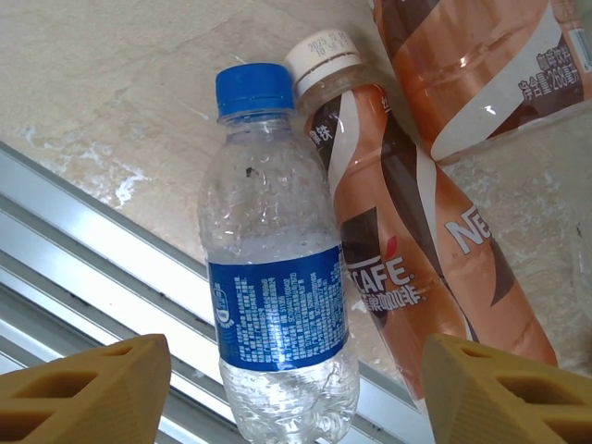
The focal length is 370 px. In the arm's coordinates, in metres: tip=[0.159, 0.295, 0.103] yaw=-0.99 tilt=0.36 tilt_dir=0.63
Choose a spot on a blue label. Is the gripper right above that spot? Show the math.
Blue label: pixel (280, 314)
Where the gripper would land: (299, 303)
Error right in the picture ≈ -0.006 m
Error up in the picture ≈ -0.004 m
Picture right, in the arm's axes = (cos(yaw), sin(yaw)) = (cos(-0.99), sin(-0.99)) = (0.549, -0.836)
Picture up, in the arm's axes = (-sin(yaw), cos(yaw)) = (0.836, 0.549)
Move = error right × picture right + error up × picture up = -0.006 × (0.549, -0.836) + (-0.004) × (0.836, 0.549) = (-0.007, 0.003) m
Target = tip + move = (0.159, 0.295) + (-0.007, 0.003) = (0.152, 0.298) m
Distance to move = √((-0.007)² + 0.003²) = 0.008 m
Lined up (within 0.02 m)? 0.008 < 0.02, so yes
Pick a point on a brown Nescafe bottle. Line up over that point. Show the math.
Brown Nescafe bottle: pixel (430, 272)
Where the gripper would land: (299, 303)
Error right in the picture ≈ 0.045 m
Error up in the picture ≈ 0.012 m
Picture right, in the arm's axes = (cos(yaw), sin(yaw)) = (cos(-0.99), sin(-0.99)) = (0.549, -0.836)
Picture up, in the arm's axes = (-sin(yaw), cos(yaw)) = (0.836, 0.549)
Move = error right × picture right + error up × picture up = 0.045 × (0.549, -0.836) + 0.012 × (0.836, 0.549) = (0.035, -0.031) m
Target = tip + move = (0.159, 0.295) + (0.035, -0.031) = (0.194, 0.264) m
Distance to move = √(0.035² + (-0.031)²) = 0.047 m
Lined up to begin with (within 0.02 m)? 0.047 ≥ 0.02, so no
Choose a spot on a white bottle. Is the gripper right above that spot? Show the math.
White bottle: pixel (270, 236)
Where the gripper would land: (299, 303)
Error right in the picture ≈ -0.010 m
Error up in the picture ≈ 0.025 m
Picture right, in the arm's axes = (cos(yaw), sin(yaw)) = (cos(-0.99), sin(-0.99)) = (0.549, -0.836)
Picture up, in the arm's axes = (-sin(yaw), cos(yaw)) = (0.836, 0.549)
Move = error right × picture right + error up × picture up = -0.010 × (0.549, -0.836) + 0.025 × (0.836, 0.549) = (0.015, 0.022) m
Target = tip + move = (0.159, 0.295) + (0.015, 0.022) = (0.174, 0.317) m
Distance to move = √(0.015² + 0.022²) = 0.027 m
Lined up (within 0.02 m)? 0.027 ≥ 0.02, so no
